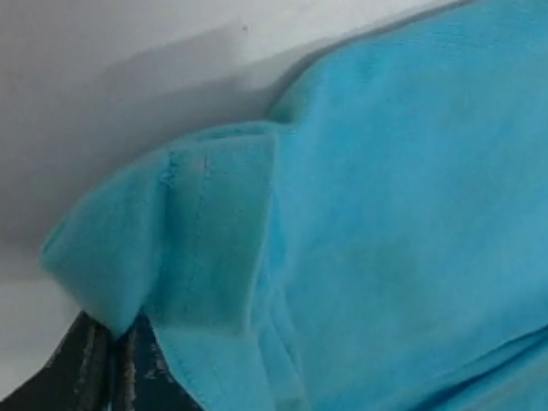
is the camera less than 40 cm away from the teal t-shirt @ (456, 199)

yep

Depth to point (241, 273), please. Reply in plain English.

The range from the camera to point (241, 273) is 15.6 cm.

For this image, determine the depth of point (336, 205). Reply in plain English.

Point (336, 205) sits 17.9 cm from the camera.

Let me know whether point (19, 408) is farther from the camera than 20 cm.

nope

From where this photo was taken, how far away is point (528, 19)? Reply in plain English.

Point (528, 19) is at a depth of 17.6 cm.

